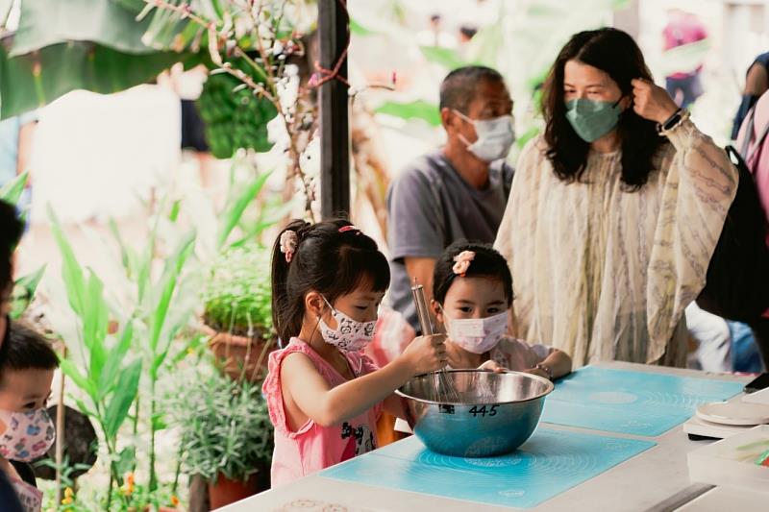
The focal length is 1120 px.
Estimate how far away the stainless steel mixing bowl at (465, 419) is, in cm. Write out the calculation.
Endpoints: (396, 390), (553, 389)
Physical size ≈ 27.3 cm
Apparent size = sqrt((553 - 396)^2 + (390 - 389)^2) = 157 px
Distance from the camera = focal length * physical size / apparent size = 1120 * 27.3 / 157 = 194.8 cm
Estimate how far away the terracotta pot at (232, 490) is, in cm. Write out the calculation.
Endpoints: (208, 496), (256, 478)
Physical size ≈ 16.6 cm
Apparent size = sqrt((256 - 208)^2 + (496 - 478)^2) = 51 px
Distance from the camera = focal length * physical size / apparent size = 1120 * 16.6 / 51 = 364.5 cm
